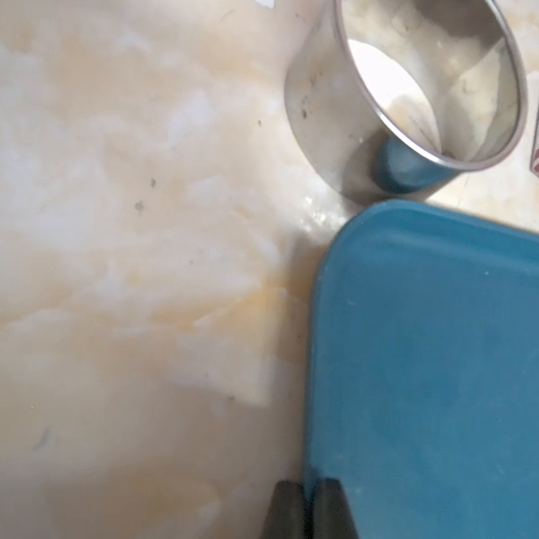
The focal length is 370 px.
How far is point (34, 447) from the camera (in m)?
0.082
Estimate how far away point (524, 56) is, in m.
0.190
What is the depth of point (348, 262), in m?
0.117
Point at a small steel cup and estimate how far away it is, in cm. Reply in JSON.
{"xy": [403, 90], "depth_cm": 14.7}
